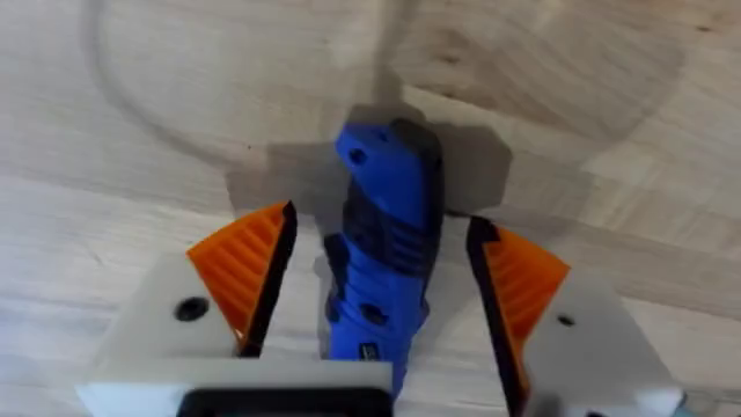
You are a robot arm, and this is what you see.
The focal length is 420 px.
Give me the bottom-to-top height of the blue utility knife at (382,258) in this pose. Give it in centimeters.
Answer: 5.3 centimeters.
